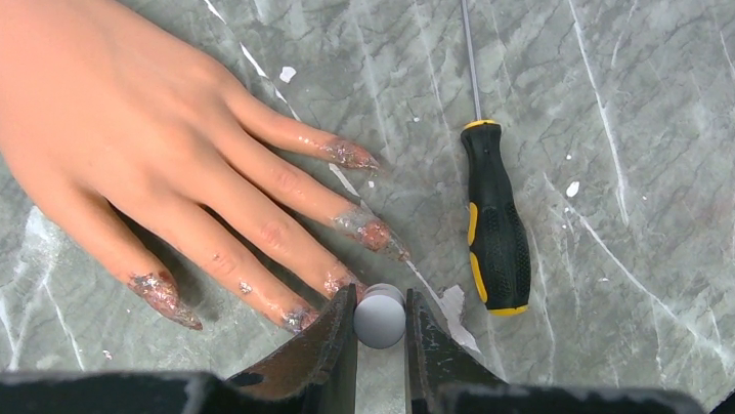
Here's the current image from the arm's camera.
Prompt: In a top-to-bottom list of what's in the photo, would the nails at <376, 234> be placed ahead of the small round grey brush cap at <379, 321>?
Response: yes

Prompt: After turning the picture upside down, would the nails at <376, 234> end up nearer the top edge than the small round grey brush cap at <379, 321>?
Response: no

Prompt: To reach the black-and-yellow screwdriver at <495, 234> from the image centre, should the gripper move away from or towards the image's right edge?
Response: towards

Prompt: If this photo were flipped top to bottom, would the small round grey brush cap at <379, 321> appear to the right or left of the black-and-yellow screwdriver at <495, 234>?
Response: left

